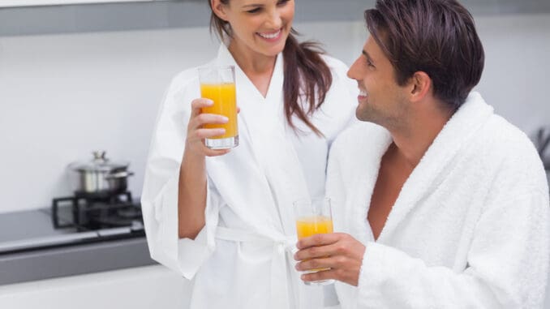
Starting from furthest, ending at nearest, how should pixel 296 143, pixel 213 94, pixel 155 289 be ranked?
pixel 155 289
pixel 296 143
pixel 213 94

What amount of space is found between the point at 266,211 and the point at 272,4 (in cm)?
50

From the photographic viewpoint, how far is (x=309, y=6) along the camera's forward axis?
320 cm

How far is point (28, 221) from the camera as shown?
3.08 metres

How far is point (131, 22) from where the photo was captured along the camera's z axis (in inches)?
119

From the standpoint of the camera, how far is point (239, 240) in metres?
2.29

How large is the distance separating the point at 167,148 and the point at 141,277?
71 cm

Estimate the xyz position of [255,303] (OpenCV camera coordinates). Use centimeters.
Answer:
(-5, 37, 229)

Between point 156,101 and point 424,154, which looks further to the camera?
point 156,101

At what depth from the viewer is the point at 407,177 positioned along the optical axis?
2.15m

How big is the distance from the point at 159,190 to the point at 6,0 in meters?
0.96

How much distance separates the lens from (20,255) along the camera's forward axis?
273 centimetres

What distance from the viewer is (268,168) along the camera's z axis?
7.54 ft

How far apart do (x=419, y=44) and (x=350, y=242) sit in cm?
43

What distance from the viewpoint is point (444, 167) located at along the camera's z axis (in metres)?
1.99

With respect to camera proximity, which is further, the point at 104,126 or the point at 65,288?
the point at 104,126

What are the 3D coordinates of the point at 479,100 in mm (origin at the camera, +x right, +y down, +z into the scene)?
(443, -118, 2021)

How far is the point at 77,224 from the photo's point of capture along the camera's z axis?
2992mm

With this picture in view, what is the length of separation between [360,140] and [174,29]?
1.26 metres

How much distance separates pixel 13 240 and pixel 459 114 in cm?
147

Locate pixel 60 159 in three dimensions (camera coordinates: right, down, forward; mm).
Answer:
(-749, 17, 3254)

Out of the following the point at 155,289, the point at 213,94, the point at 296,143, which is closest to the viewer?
the point at 213,94

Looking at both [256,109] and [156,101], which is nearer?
[256,109]
